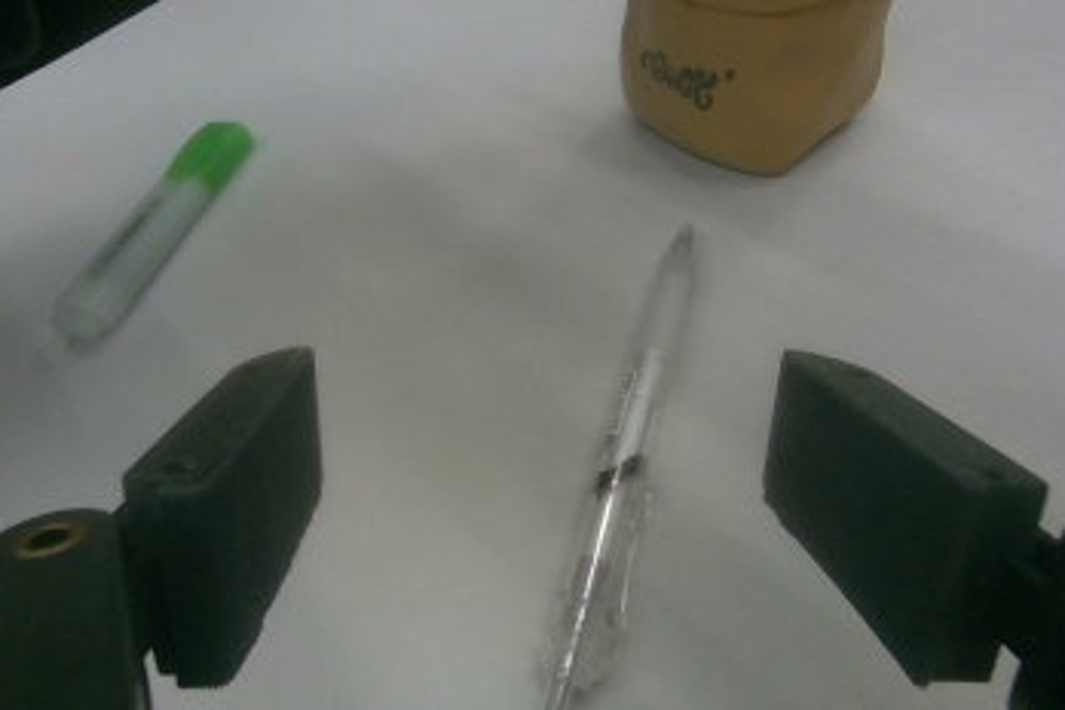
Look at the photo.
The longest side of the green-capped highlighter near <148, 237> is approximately 12.1 centimeters.
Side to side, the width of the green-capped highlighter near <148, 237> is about 2.4 centimeters.
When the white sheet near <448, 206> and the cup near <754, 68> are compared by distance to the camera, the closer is the cup.
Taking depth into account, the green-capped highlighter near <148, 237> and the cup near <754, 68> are 22.9 centimeters apart.
